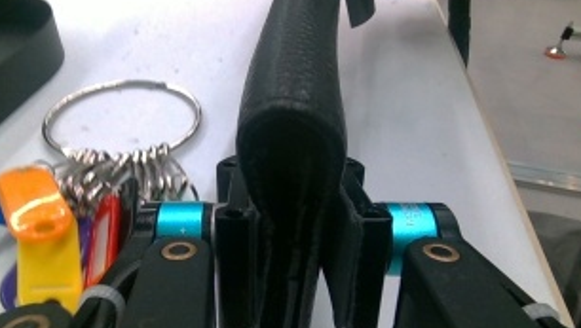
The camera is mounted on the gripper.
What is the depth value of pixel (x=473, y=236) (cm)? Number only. 18.6
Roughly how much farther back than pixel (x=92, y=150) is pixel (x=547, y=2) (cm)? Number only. 202.9
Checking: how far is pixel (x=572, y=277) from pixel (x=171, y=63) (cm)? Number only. 29.6
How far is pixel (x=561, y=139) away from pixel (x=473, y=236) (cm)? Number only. 137.1
